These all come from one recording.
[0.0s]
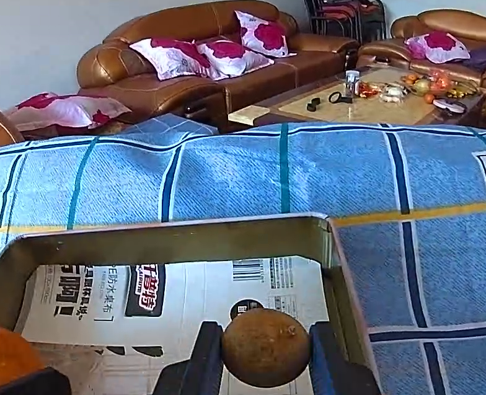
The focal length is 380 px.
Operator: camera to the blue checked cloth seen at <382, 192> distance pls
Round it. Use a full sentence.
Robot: The blue checked cloth seen at <382, 192> sits 9 in from the camera.
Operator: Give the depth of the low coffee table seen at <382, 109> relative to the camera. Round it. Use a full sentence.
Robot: In camera coordinates, the low coffee table seen at <382, 109> has a depth of 57 in.
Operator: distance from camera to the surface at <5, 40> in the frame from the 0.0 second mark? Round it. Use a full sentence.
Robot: The distance between the lens and the surface at <5, 40> in the frame from the 0.0 second mark is 73 in.
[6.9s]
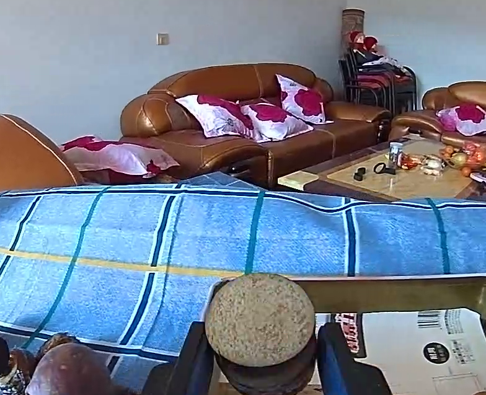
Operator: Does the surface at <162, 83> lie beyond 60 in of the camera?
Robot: yes
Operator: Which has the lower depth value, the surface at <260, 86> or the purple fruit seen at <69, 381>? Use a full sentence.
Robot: Out of the surface at <260, 86> and the purple fruit seen at <69, 381>, closest to the camera is the purple fruit seen at <69, 381>.
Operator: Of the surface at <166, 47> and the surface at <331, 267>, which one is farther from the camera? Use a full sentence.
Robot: From the camera's viewpoint, the farther of the surface at <331, 267> and the surface at <166, 47> is the surface at <166, 47>.
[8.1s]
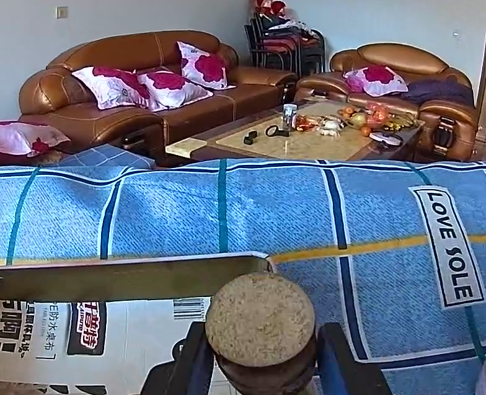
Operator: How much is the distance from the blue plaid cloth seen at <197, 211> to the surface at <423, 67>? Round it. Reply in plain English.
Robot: Straight-line distance, the blue plaid cloth seen at <197, 211> to the surface at <423, 67>: 140 in.
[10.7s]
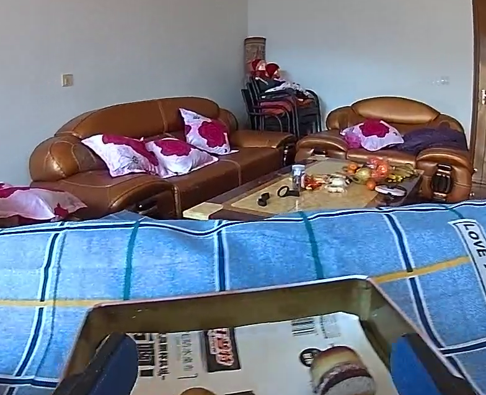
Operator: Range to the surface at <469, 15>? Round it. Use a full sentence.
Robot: In this image, the depth of the surface at <469, 15> is roughly 126 in.
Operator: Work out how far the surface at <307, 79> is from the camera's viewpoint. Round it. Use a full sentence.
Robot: From where the picture was taken, the surface at <307, 79> is about 165 in away.
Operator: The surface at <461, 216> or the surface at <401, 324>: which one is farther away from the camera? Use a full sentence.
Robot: From the camera's viewpoint, the farther of the surface at <461, 216> and the surface at <401, 324> is the surface at <461, 216>.
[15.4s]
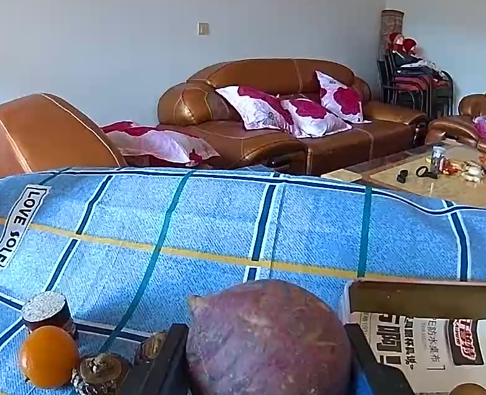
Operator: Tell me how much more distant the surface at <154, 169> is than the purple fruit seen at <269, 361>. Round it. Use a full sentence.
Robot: The offset in depth of the surface at <154, 169> relative to the purple fruit seen at <269, 361> is 11 in.
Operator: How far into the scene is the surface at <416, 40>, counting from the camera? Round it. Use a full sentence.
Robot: The surface at <416, 40> has a depth from the camera of 148 in.
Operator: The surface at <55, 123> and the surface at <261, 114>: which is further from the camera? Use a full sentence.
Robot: Of the two, the surface at <55, 123> and the surface at <261, 114>, the farther is the surface at <261, 114>.
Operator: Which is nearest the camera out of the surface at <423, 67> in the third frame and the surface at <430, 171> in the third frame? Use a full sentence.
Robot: Of the surface at <423, 67> in the third frame and the surface at <430, 171> in the third frame, nearest the camera position is the surface at <430, 171> in the third frame.
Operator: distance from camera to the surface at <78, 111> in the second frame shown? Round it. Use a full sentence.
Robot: Measured from the camera, the surface at <78, 111> in the second frame shown is 90 in away.
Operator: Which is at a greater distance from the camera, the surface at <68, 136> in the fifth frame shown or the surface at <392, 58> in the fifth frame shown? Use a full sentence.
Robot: Between the surface at <68, 136> in the fifth frame shown and the surface at <392, 58> in the fifth frame shown, the more distant from the lens is the surface at <392, 58> in the fifth frame shown.
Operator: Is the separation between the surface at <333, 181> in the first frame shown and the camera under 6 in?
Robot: no
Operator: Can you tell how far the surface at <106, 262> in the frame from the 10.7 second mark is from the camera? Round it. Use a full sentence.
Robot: Measured from the camera, the surface at <106, 262> in the frame from the 10.7 second mark is 12 in away.
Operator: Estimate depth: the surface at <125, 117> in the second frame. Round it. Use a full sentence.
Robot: The photo places the surface at <125, 117> in the second frame at a depth of 97 in.
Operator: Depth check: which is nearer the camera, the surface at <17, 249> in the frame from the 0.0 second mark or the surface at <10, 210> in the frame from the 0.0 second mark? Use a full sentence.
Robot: Of the surface at <17, 249> in the frame from the 0.0 second mark and the surface at <10, 210> in the frame from the 0.0 second mark, the lower depth value goes to the surface at <17, 249> in the frame from the 0.0 second mark.
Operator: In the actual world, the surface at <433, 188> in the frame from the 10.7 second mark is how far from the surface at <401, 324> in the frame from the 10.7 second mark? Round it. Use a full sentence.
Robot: distance from the surface at <433, 188> in the frame from the 10.7 second mark to the surface at <401, 324> in the frame from the 10.7 second mark is roughly 117 in
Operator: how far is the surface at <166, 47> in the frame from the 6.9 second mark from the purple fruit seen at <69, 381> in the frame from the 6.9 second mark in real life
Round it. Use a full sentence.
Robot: The distance from the purple fruit seen at <69, 381> in the frame from the 6.9 second mark to the surface at <166, 47> in the frame from the 6.9 second mark is 109 in.
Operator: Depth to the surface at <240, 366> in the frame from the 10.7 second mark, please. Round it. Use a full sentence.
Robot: The camera is separated from the surface at <240, 366> in the frame from the 10.7 second mark by 9 in.
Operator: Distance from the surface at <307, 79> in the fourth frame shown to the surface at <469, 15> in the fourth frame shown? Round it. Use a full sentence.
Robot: As the crow flies, the surface at <469, 15> in the fourth frame shown to the surface at <307, 79> in the fourth frame shown is 80 in.
